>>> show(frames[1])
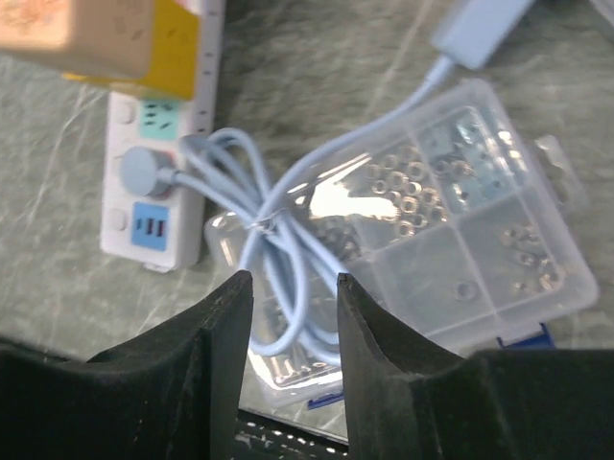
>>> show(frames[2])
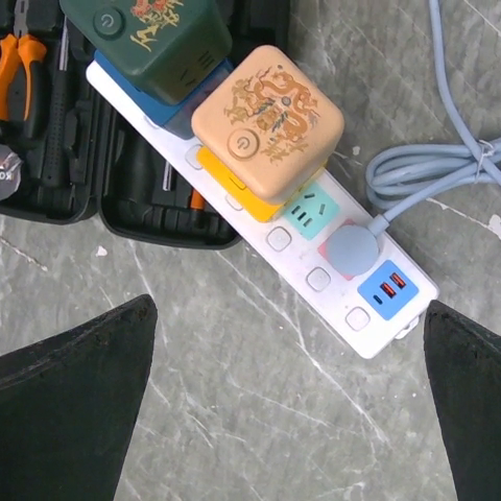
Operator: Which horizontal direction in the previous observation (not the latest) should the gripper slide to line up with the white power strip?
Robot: Left.
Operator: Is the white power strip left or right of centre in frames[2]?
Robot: Right.
